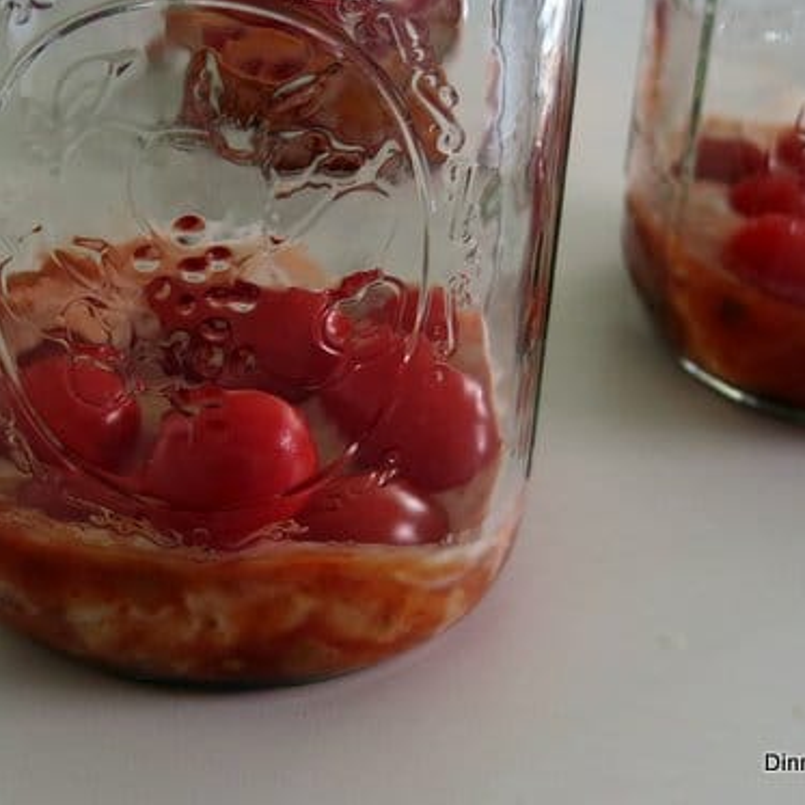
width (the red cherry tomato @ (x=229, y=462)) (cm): 2.5
